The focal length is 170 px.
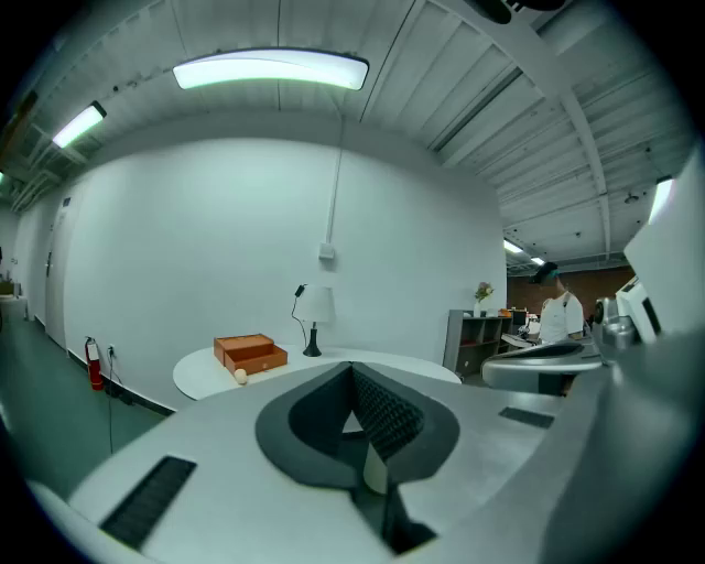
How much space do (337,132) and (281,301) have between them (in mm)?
1272

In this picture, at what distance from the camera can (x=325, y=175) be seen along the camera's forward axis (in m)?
0.980

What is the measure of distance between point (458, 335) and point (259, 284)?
140.4cm

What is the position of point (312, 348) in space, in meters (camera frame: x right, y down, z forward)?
(-0.212, 0.357, 0.826)

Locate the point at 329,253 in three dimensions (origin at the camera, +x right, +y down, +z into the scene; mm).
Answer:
(-135, -162, 979)

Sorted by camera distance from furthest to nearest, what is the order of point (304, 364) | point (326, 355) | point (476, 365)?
1. point (476, 365)
2. point (326, 355)
3. point (304, 364)

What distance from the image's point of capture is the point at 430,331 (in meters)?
1.129

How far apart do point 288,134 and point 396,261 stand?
119.7cm

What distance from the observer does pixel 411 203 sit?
1.111 meters

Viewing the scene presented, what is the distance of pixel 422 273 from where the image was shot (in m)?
1.114

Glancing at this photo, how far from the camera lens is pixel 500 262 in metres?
1.357

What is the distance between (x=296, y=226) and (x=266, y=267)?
301mm

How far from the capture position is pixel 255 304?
0.883m

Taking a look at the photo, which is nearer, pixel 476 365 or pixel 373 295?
pixel 373 295

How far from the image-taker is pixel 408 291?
1.086m

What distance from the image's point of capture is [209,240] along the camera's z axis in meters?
0.822

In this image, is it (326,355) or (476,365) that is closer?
(326,355)
